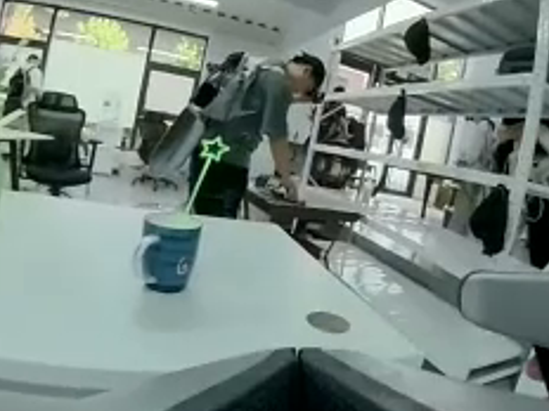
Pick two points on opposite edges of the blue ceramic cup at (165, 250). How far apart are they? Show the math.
Physical size ≈ 7.8 cm
Endpoints: (140, 244), (195, 258)
Size in the image = √((195 − 140)² + (258 − 244)²) = 57 px
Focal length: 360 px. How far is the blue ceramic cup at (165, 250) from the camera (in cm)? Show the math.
Distance from the camera = focal length × physical size ÷ size in the image = 360 × 7.8 ÷ 57 = 49.3 cm
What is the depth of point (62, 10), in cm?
474.9
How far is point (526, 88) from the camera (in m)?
1.53
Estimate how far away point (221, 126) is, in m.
1.97
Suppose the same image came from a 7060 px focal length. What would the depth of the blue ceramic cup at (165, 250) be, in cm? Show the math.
Distance from the camera = focal length × physical size ÷ size in the image = 7060 × 7.8 ÷ 57 = 966.1 cm
